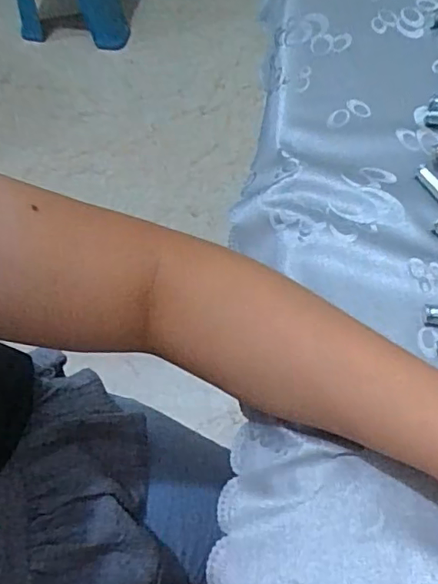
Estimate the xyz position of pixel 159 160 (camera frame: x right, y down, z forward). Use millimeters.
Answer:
(-145, -324, 1378)

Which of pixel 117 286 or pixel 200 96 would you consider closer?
pixel 117 286

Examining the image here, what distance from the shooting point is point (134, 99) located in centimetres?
141.8

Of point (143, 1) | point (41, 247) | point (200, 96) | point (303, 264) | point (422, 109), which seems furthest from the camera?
point (143, 1)

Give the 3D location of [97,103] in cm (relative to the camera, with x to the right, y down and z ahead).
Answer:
(-30.7, -48.0, 142.8)

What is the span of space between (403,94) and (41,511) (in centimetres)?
41.5

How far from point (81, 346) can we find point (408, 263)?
0.21 metres

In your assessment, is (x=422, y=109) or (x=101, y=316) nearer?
(x=101, y=316)

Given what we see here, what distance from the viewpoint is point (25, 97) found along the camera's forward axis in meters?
1.49

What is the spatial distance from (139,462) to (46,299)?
0.24m

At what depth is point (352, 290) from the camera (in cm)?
34.9

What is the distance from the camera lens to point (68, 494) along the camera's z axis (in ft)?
1.41

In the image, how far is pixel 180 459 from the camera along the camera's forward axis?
0.54m

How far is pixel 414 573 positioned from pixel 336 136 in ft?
0.96

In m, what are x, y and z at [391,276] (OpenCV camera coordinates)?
(0.111, -0.010, 0.347)

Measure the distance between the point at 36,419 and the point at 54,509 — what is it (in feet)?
0.30

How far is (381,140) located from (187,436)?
356 millimetres

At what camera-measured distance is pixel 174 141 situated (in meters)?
1.38

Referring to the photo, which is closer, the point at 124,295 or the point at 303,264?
the point at 124,295

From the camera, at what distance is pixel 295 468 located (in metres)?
0.30

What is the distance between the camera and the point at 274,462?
0.31 meters

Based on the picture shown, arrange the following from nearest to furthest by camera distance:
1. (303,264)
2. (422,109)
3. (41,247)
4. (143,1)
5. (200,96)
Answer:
(41,247), (303,264), (422,109), (200,96), (143,1)

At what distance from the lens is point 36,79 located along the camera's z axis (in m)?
1.51
